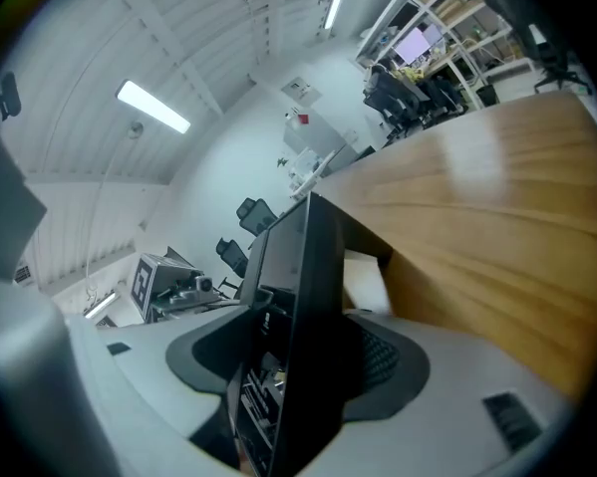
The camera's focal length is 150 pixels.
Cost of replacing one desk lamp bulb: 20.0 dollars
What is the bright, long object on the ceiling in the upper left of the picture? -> It is a lit strip light.
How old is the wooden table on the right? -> The photo doesn't show how old the wooden table is, so I can't tell.
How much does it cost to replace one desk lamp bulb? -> Replacing one desk lamp bulb costs 20.0 dollars.
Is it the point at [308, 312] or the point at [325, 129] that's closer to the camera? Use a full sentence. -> Of the point at [308, 312] and the point at [325, 129], the shallower in depth is the point at [308, 312].
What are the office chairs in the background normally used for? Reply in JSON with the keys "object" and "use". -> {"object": "office chairs", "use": "sitting on, usually while working at a desk"}
